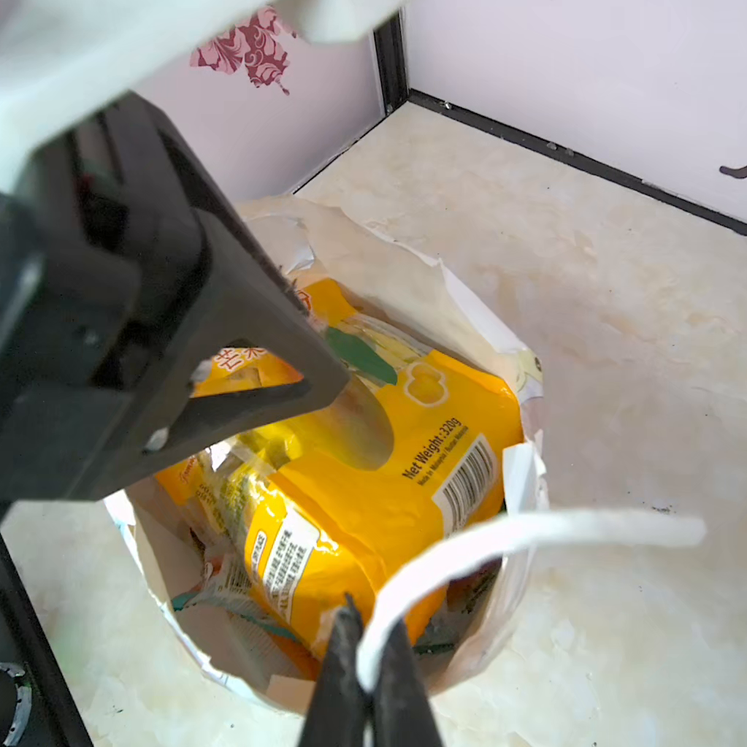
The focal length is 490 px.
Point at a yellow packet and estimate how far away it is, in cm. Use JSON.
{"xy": [340, 488], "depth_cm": 17.4}
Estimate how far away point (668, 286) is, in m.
0.48
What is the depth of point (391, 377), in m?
0.22
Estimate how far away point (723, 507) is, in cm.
37.2
